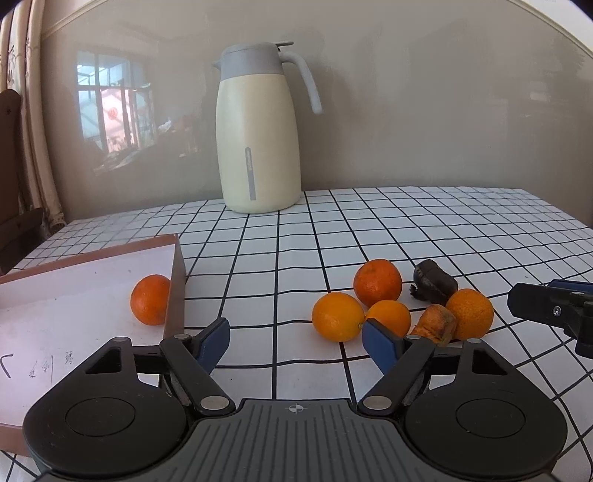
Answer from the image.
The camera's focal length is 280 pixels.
In camera coordinates, point (137, 66) has a depth of 40 cm.
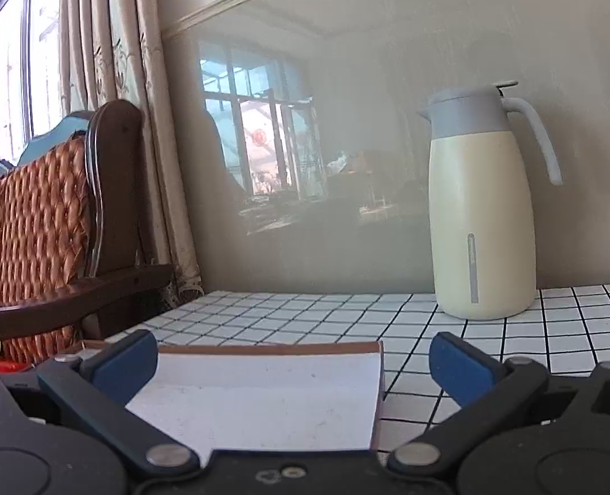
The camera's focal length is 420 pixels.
In camera coordinates, point (158, 244) has a depth of 81 cm.
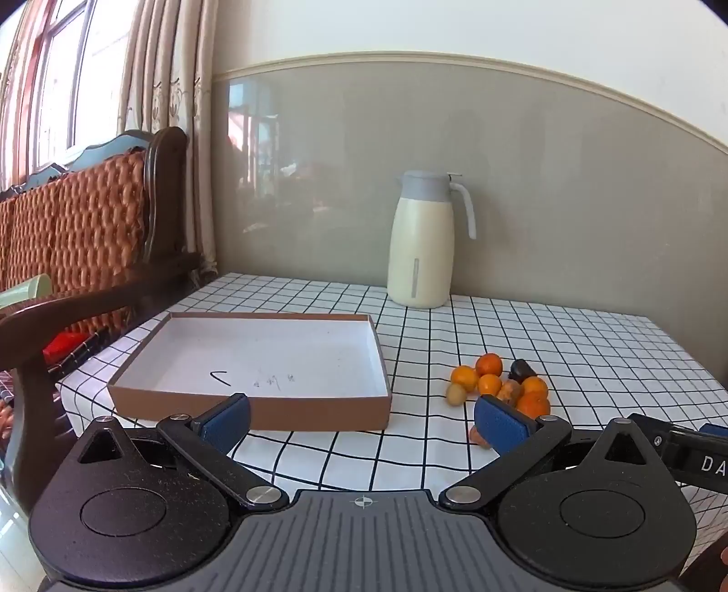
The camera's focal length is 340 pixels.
In camera coordinates, point (202, 182) has a depth of 77 cm.
